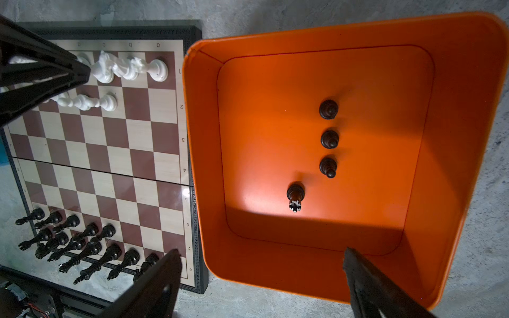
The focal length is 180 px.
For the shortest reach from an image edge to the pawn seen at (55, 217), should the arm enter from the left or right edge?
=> left
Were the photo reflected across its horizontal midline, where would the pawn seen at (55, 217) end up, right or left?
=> left
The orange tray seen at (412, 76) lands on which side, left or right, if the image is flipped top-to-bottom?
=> right
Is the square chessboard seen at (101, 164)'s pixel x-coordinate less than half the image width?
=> yes
